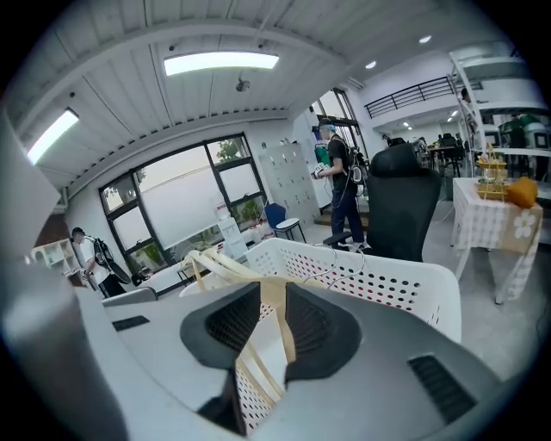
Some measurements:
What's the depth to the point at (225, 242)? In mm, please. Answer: It's roughly 2328 millimetres from the lens.
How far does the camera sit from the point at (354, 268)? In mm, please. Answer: Close to 173 millimetres.
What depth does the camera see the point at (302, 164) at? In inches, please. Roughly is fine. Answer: 107 inches from the camera.
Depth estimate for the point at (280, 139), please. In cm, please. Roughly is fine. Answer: It's about 298 centimetres away.
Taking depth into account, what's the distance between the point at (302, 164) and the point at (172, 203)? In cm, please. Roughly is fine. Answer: I'd say 292 centimetres.
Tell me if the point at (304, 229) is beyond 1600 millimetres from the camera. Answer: yes
